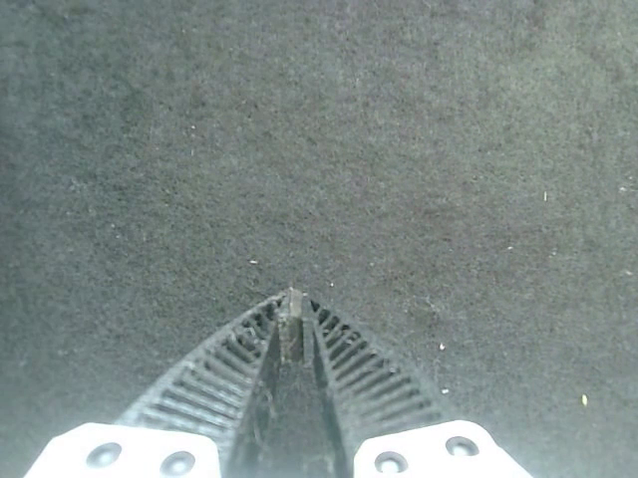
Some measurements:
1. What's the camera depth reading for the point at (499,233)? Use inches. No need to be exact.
6
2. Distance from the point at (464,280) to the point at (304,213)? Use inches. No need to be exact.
2
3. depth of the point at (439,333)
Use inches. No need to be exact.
6
